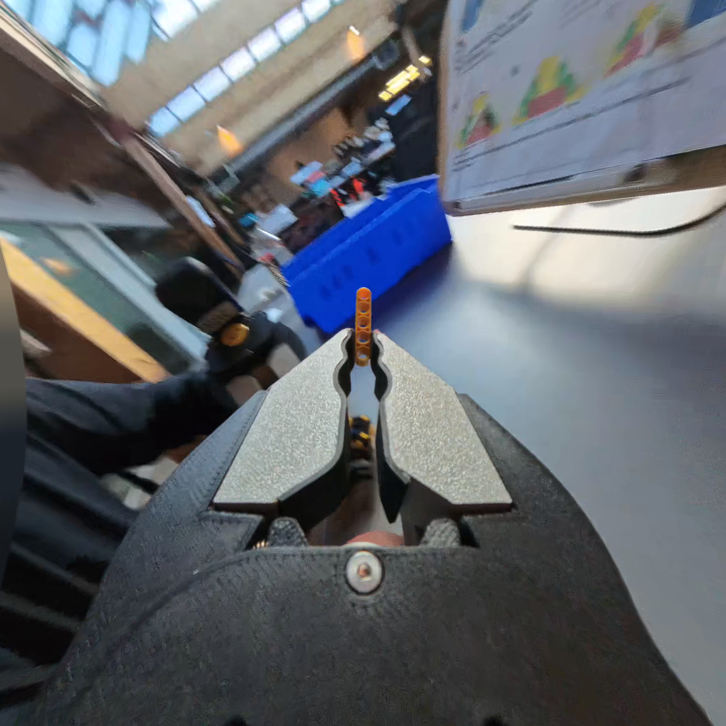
Operator: Need the farther of the surface at (117,254) and the surface at (613,435) from the camera.
A) the surface at (613,435) B) the surface at (117,254)
Robot: B
Operator: Camera-to-surface at (545,390) range?
A) 5.3 centimetres B) 13.6 centimetres C) 8.5 centimetres D) 21.7 centimetres
Robot: D
Operator: If I'm looking through this camera, how far away is the surface at (484,575)?
A) 4.9 centimetres B) 8.3 centimetres C) 2.9 centimetres D) 14.1 centimetres
Robot: A
Operator: What is the true 3D distance from the surface at (484,575) to the surface at (545,390)?
A) 31.2 centimetres B) 20.1 centimetres
Robot: B
Operator: Tell me the distance from the camera to the surface at (287,485).
A) 3.1 centimetres B) 4.6 centimetres C) 6.8 centimetres
Robot: C
Operator: Depth of the surface at (478,324) from the viewer?
A) 30.9 centimetres B) 57.1 centimetres C) 16.7 centimetres
Robot: A
Operator: In this picture, how far from the camera is the surface at (25,96)?
A) 525.1 centimetres B) 316.2 centimetres C) 872.0 centimetres D) 1448.1 centimetres
Robot: B
